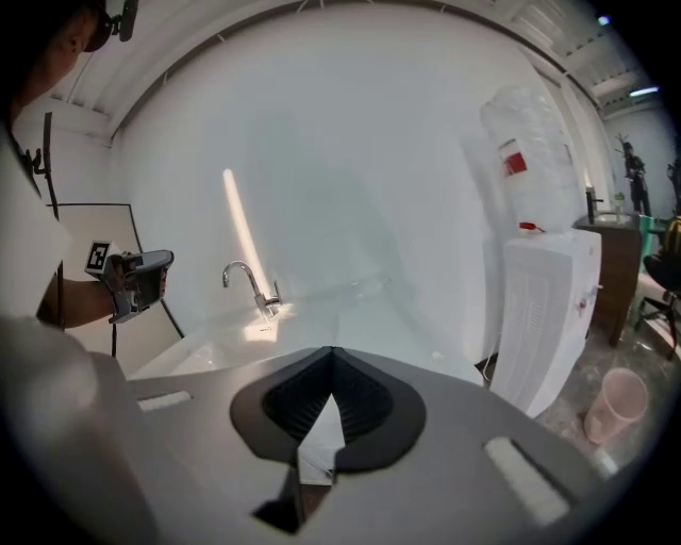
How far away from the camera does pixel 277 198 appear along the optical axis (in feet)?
2.01

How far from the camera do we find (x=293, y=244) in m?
0.64

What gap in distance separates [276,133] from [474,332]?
137.1cm

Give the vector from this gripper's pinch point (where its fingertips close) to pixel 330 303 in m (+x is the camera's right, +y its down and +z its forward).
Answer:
(-0.020, 0.098, 0.573)

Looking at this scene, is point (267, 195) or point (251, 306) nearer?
point (267, 195)

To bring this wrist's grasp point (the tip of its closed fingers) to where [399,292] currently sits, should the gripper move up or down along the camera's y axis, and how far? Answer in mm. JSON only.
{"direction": "down", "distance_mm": 48}

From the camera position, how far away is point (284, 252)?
2.141ft

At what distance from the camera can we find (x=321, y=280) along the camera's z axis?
665 millimetres

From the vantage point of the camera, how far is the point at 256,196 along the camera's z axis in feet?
2.02

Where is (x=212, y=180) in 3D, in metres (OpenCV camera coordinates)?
(-0.601, -0.427, 0.607)

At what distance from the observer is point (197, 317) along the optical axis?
2.458 ft

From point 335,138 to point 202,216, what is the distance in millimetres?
718

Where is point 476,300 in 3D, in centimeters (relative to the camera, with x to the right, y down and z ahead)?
(68.8, 15.8, 64.2)

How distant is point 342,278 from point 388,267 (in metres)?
0.20

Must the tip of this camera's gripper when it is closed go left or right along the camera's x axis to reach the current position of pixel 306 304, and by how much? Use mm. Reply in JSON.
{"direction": "left", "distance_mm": 121}

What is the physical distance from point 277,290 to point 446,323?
2.643ft

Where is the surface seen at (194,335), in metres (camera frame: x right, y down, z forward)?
(-0.746, 0.353, 0.644)

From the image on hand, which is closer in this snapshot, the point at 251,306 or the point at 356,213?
the point at 356,213

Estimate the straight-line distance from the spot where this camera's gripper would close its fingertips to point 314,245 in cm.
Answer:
55.9

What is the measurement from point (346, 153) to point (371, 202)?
22.7 centimetres

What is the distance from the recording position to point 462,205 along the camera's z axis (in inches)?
22.49

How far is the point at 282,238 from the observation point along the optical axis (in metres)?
0.64

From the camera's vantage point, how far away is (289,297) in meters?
0.69

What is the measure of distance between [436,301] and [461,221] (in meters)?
0.37
